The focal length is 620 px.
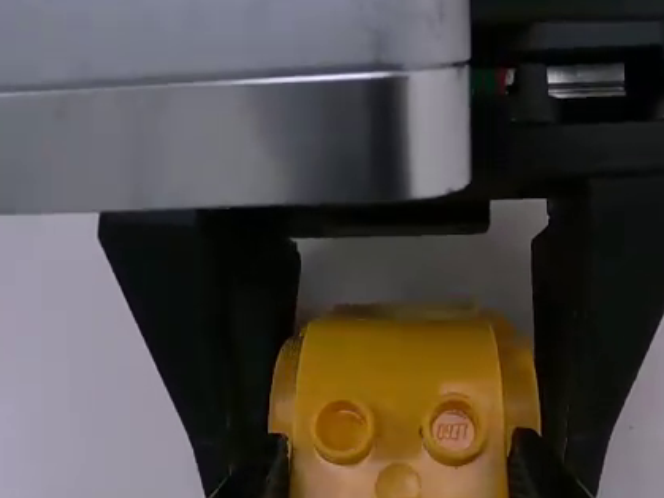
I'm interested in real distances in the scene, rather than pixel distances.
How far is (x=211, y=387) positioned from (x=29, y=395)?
0.279ft

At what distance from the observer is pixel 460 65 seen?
0.212 feet

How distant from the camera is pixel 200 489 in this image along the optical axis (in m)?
0.15

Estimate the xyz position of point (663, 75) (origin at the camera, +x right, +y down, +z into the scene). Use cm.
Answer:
(5.4, -2.9, 9.7)

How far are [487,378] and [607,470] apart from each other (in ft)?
0.23

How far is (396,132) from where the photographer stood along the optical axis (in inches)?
2.48

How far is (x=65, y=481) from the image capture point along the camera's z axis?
0.16 m

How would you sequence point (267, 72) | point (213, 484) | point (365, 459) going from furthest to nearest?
point (213, 484) > point (365, 459) > point (267, 72)

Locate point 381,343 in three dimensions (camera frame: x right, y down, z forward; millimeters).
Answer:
(8, 15, 99)

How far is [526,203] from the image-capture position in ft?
0.60

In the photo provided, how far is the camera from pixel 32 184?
69 millimetres

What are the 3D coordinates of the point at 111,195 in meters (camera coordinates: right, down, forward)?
(-0.023, -0.006, 0.068)

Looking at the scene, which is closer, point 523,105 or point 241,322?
point 523,105

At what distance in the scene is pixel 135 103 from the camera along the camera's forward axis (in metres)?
0.06

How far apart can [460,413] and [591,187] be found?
0.04 metres

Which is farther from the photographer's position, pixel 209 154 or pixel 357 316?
pixel 357 316

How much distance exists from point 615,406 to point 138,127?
0.09 m

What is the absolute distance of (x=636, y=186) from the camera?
9.2cm

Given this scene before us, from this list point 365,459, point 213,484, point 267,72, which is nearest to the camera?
point 267,72

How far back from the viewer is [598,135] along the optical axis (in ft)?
0.30

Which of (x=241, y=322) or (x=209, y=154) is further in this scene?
(x=241, y=322)
